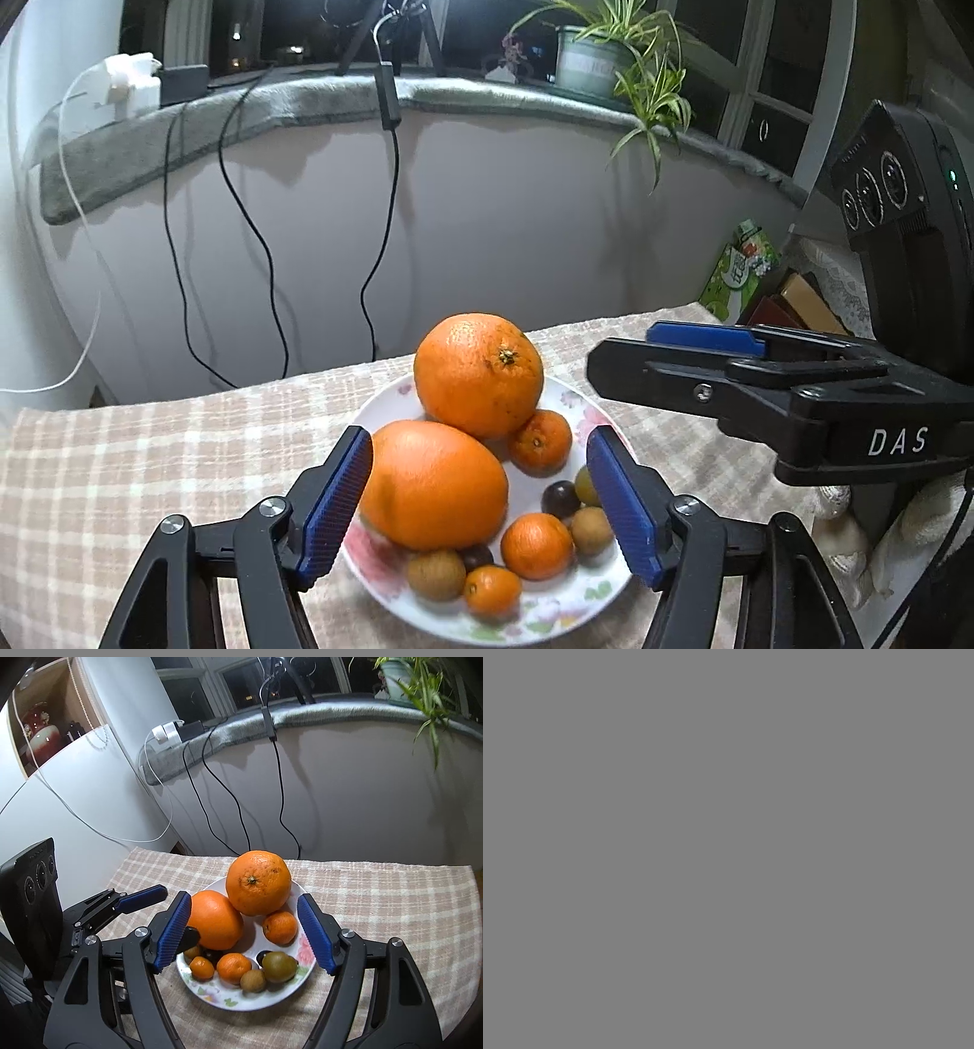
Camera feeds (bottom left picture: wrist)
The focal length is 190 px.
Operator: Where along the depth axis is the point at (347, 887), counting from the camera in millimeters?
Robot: 215 mm.
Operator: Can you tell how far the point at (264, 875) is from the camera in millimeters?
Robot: 179 mm.
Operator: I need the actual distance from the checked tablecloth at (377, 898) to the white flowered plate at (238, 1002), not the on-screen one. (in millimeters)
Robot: 203 mm.
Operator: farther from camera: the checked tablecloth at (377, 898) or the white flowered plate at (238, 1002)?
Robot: The checked tablecloth.
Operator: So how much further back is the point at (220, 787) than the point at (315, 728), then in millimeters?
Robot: 185 mm.
